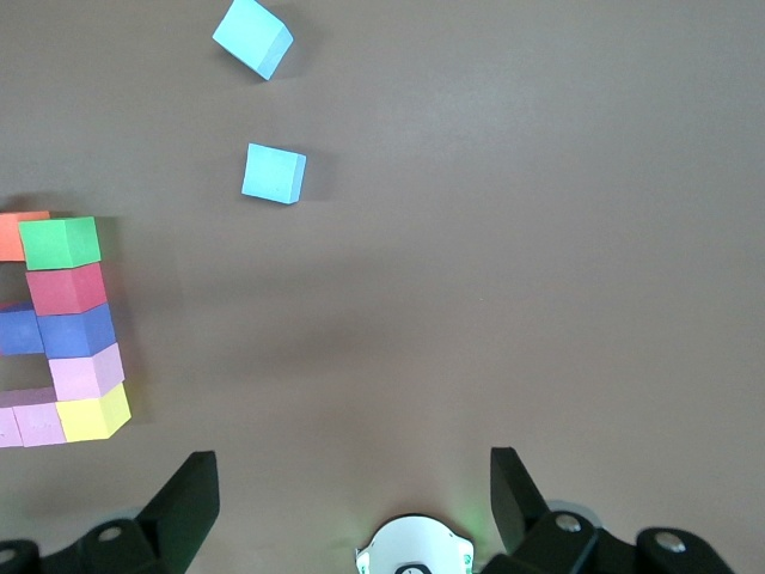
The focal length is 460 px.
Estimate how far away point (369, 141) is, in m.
0.604
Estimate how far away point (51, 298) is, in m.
0.593
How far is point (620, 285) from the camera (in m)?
0.645
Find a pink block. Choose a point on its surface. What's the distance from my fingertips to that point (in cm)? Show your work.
Where the fingertips would meet: at (354, 457), depth ~ 16.4 cm
Pink block: at (84, 377), depth ~ 61.8 cm
Ahead = object depth - fingertip depth = 61.8 - 16.4 = 45.4 cm
Right of the fingertips ~ -39.5 cm
Down from the fingertips ~ 6.0 cm
Total distance = sqrt(ahead**2 + right**2 + down**2) = sqrt(45.4**2 + (-39.5)**2 + 6.0**2) = 60.5 cm
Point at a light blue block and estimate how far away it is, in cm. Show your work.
Pixel: (275, 172)
Edge pixels: (268, 198), (279, 149)
Span in pixels = sqrt((279 - 268)**2 + (198 - 149)**2) = 50 px
Actual span ~ 6.0 cm
Depth = focal length * actual span / span in pixels = 460 * 6.0 / 50 = 55.2 cm
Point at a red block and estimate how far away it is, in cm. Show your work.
Pixel: (65, 292)
Edge pixels: (64, 269), (70, 313)
Span in pixels = sqrt((70 - 64)**2 + (313 - 269)**2) = 44 px
Actual span ~ 5.8 cm
Depth = focal length * actual span / span in pixels = 460 * 5.8 / 44 = 60.6 cm
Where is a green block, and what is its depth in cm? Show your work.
Pixel: (60, 244)
Edge pixels: (58, 219), (62, 268)
Span in pixels = sqrt((62 - 58)**2 + (268 - 219)**2) = 49 px
Actual span ~ 6.2 cm
Depth = focal length * actual span / span in pixels = 460 * 6.2 / 49 = 58.2 cm
